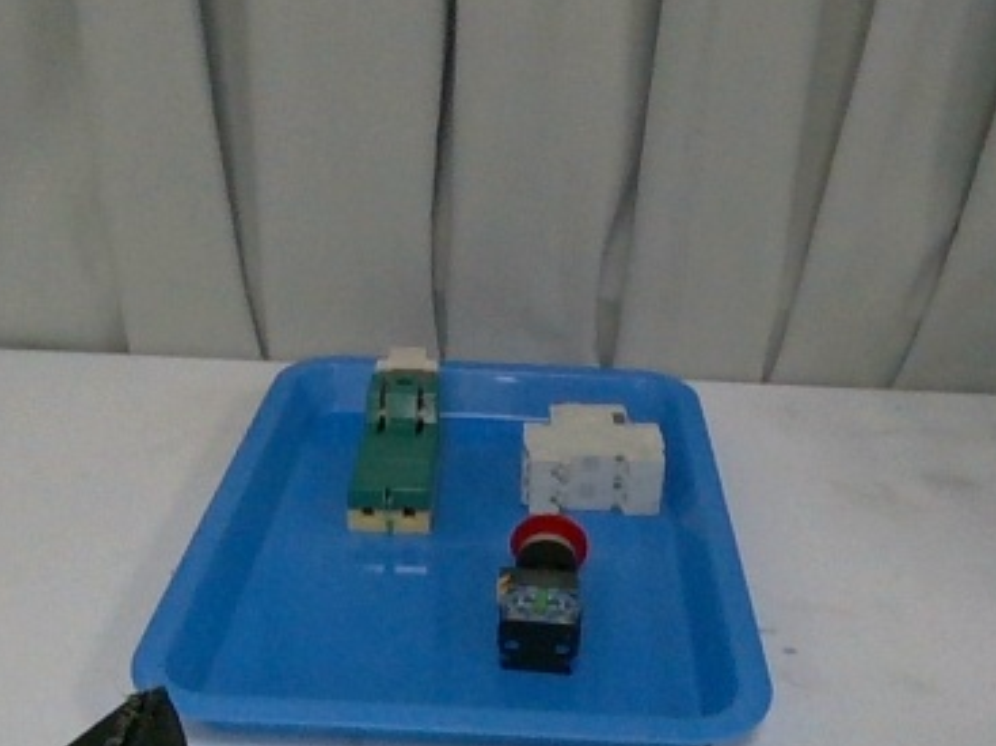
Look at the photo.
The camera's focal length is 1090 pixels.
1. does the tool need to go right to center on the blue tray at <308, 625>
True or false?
false
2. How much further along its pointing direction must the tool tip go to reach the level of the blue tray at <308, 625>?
33.3 cm
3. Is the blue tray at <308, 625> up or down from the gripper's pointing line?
down
